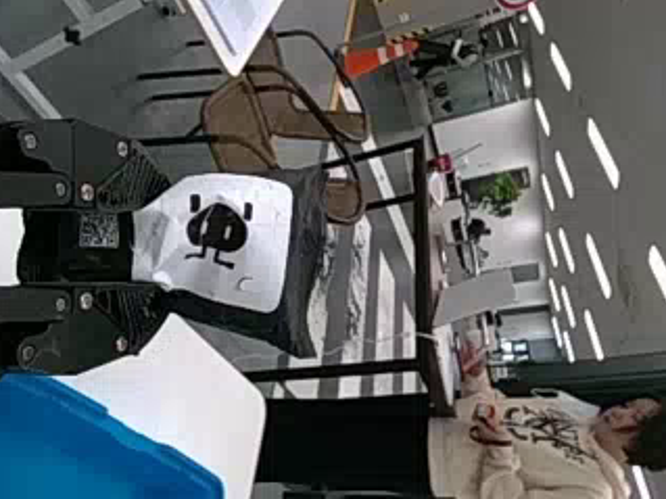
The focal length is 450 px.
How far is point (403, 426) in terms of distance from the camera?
1687 millimetres

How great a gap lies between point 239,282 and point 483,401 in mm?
1531

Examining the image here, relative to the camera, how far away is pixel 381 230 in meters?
5.06

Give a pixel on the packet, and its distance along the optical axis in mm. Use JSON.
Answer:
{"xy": [268, 234], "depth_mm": 166}

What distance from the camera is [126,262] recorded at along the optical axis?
145 millimetres

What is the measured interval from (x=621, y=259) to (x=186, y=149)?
20.265 ft

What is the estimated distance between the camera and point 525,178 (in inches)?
375.71

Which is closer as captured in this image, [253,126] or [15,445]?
[15,445]

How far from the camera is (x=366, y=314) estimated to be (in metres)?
3.89

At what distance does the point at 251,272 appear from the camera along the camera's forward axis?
0.536 feet

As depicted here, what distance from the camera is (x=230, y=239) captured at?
0.521 ft

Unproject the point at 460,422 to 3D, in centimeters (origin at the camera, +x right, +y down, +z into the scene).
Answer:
(41.2, 56.5, 148.0)

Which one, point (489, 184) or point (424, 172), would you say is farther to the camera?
point (489, 184)

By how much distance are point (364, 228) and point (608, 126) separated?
11.940 ft

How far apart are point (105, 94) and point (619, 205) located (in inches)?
241.83

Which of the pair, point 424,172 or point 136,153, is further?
point 424,172

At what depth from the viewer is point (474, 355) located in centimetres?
165.3

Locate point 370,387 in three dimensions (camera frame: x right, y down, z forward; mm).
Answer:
(297, 1106, 3637)
